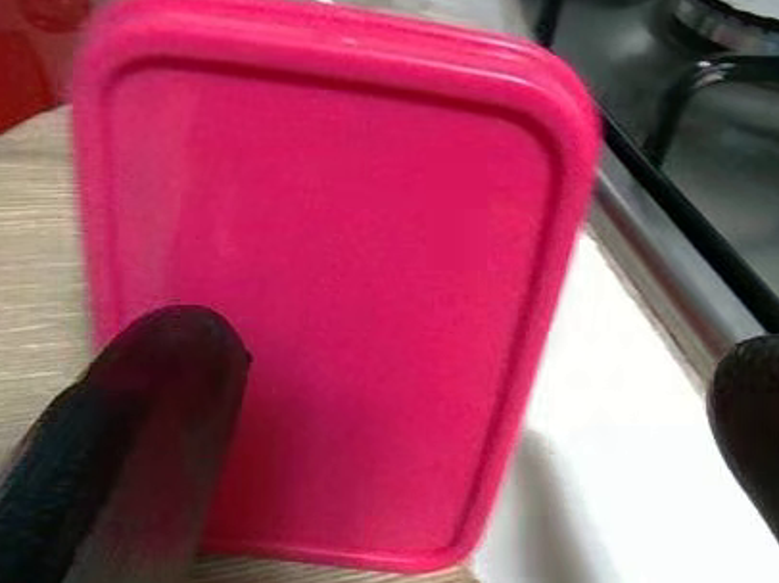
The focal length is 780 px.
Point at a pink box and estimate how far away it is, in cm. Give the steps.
Position in the image: (332, 275)
Endpoints: (86, 256), (553, 310)
Apparent size = sqrt((553 - 86)^2 + (310 - 256)^2) = 470 px
True size: about 6.3 cm
Distance = focal length * true size / apparent size = 780 * 6.3 / 470 = 10.5 cm
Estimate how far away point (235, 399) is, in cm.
9.9
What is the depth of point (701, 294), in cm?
20.0
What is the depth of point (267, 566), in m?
0.13
